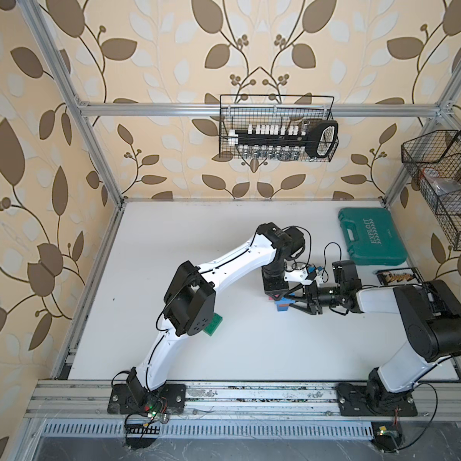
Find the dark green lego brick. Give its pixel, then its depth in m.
(216, 320), 0.882 m
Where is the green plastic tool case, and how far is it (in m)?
(372, 237), 1.036 m
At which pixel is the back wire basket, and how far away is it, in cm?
(237, 112), 92.6 cm
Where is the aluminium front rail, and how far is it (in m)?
(44, 401), 0.765 m
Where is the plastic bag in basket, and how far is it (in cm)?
(452, 196), 71.0 cm
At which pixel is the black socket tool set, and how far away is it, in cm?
(311, 139), 84.8 cm
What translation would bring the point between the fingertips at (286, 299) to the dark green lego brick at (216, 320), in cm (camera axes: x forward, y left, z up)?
-0.1, 22.1, -6.4
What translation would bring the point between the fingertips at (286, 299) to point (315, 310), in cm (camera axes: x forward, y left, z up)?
-4.2, -7.9, -2.3
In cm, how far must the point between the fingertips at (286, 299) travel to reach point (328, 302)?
12.7
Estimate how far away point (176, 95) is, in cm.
91.8
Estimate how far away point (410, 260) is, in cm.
108.6
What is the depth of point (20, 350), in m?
0.723
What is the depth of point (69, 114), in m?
0.929
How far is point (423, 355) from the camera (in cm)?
48.8
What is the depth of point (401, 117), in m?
0.963
